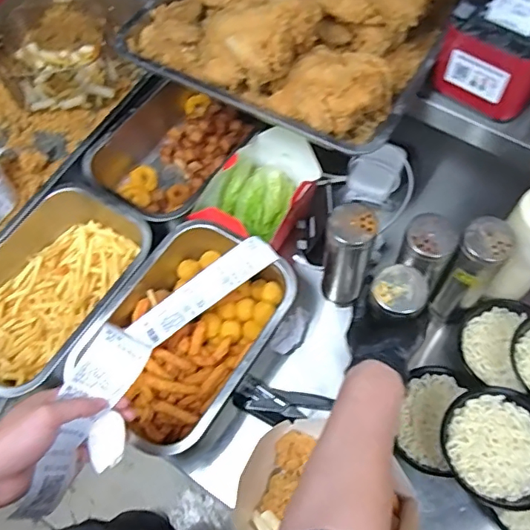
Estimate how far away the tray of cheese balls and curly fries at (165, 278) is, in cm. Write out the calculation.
Opposite edges: (281, 258), (144, 452)
True span ≈ 33.6 cm
Apparent span = √((281 − 144)² + (452 − 258)²) = 237 px
Focal length ≈ 520 px
Distance from the camera = focal length × true span / apparent span = 520 × 33.6 / 237 = 73.7 cm
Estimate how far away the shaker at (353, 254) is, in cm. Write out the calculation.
Opposite edges: (359, 203), (329, 301)
True span ≈ 14.3 cm
Apparent span = √((359 − 329)² + (301 − 203)²) = 102 px
Distance from the camera = focal length × true span / apparent span = 520 × 14.3 / 102 = 72.9 cm
